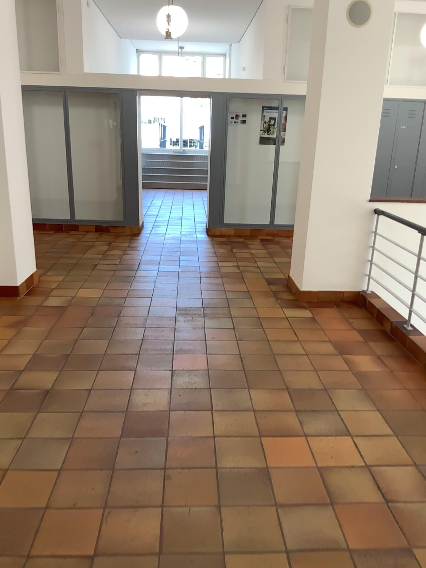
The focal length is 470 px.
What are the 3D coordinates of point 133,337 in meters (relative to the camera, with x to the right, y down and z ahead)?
(-0.63, 0.48, 3.79)

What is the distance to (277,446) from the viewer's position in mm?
2516

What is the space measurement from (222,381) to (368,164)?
2538 millimetres

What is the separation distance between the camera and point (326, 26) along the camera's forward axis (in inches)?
158

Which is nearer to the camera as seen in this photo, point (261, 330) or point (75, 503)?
point (75, 503)

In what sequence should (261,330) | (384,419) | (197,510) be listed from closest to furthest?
(197,510) < (384,419) < (261,330)

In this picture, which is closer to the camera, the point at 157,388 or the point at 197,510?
the point at 197,510

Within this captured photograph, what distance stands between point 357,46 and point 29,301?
372cm

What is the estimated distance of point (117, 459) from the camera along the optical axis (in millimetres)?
2375

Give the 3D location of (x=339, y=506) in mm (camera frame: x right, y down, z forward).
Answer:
(572, 1025, 2121)

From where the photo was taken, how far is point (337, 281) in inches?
186

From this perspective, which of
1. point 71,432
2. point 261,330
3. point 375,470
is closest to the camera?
point 375,470

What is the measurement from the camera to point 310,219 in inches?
177

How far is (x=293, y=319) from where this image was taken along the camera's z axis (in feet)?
14.0

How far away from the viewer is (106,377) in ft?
10.4

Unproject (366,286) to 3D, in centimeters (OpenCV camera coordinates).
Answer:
(155, 9, 474)

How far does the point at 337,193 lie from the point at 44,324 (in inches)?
114

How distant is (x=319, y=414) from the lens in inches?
111

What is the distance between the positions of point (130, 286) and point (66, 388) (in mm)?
2041

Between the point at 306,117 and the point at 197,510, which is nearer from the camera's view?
the point at 197,510

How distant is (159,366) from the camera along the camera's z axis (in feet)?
11.0

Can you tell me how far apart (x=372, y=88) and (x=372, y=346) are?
226cm

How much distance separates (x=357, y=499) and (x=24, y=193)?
3.83 metres
